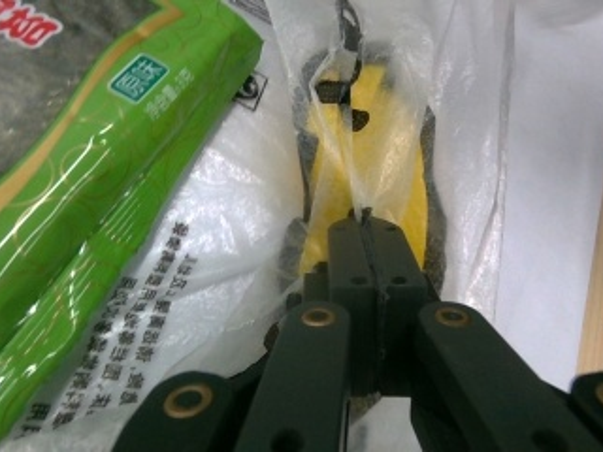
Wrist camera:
From where the camera is, is the point at x=138, y=347 the more distant one compared to the point at x=594, y=360? Reply YES or NO. Answer: NO.
How much distance separates the camera from the point at x=598, y=424? A rough figure will do. Answer: Roughly 5 cm from the viewpoint.
I want to know how far the point at x=268, y=166 is from the camera. A rough figure will do. Answer: The point at x=268, y=166 sits about 12 cm away.
